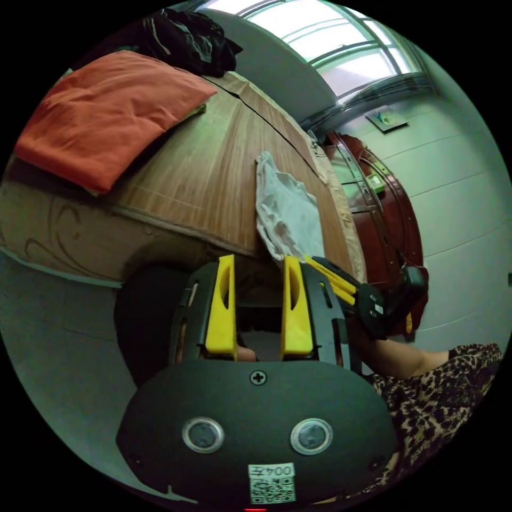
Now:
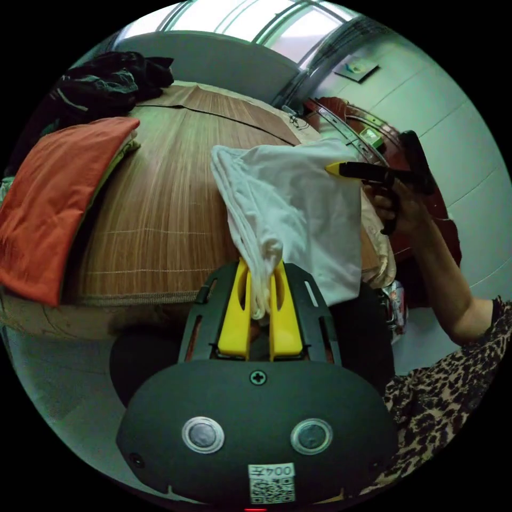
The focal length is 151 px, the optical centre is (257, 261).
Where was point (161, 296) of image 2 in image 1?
[213, 236]
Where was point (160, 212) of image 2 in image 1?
[222, 172]
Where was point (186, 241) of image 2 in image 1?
[238, 205]
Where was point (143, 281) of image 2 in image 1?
[201, 218]
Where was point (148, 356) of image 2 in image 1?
[180, 293]
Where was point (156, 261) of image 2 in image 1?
[214, 207]
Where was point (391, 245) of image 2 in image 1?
[367, 274]
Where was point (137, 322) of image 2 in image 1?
[175, 255]
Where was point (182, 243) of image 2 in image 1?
[235, 204]
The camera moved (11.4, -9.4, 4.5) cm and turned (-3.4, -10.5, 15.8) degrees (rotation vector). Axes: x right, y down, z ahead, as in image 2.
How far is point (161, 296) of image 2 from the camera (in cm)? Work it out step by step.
Match in image 1: (213, 236)
Lens distortion: too large to triangulate
Depth by eye ≈ 20.5 cm
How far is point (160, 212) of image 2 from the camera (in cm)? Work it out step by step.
Match in image 1: (222, 172)
Lens distortion: too large to triangulate
Depth by eye ≈ 25.4 cm
